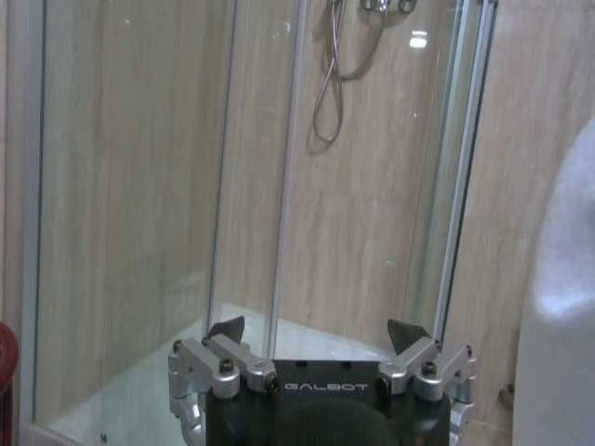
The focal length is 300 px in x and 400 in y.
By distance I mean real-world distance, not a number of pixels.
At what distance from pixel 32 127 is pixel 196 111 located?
286 millimetres

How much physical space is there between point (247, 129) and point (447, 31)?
983mm

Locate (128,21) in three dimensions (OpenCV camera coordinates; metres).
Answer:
(-0.374, -0.323, 0.640)

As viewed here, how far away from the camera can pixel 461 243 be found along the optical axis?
3.792 feet

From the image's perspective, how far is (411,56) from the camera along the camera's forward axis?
116.8 centimetres

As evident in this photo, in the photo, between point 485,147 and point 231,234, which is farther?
point 485,147

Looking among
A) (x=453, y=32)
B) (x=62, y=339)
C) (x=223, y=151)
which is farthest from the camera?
(x=453, y=32)

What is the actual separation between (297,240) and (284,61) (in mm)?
795

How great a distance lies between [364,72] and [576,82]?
28.71 inches

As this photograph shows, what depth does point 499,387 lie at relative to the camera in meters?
1.145

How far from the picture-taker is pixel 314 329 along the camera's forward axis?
1271 mm

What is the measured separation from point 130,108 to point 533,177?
129.1 centimetres

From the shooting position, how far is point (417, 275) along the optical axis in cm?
118.7

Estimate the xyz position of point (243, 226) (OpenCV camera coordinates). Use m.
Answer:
(-0.108, 0.002, 0.533)

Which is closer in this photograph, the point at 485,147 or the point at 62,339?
the point at 62,339

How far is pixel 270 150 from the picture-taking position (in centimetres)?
52.9

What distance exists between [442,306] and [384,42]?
792 mm

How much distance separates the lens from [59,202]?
58.2cm

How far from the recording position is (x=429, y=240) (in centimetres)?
117.6

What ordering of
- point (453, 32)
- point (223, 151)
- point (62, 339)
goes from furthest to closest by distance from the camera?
point (453, 32)
point (62, 339)
point (223, 151)

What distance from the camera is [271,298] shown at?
0.543 m

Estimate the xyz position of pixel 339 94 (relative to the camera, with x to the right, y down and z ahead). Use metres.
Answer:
(0.140, -0.392, 1.222)

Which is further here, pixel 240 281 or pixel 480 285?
pixel 480 285
